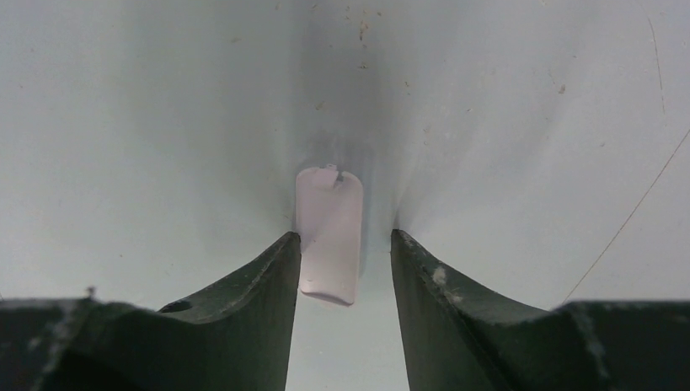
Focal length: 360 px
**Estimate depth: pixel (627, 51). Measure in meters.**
Roughly 0.125 m

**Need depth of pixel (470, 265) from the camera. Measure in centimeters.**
Roughly 15.7 cm

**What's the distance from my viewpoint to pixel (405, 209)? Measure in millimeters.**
Roughly 146 mm

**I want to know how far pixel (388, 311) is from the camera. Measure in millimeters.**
Roughly 166 mm

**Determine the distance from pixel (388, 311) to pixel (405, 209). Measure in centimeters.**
Roughly 5.2 cm

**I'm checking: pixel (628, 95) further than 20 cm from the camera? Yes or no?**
No

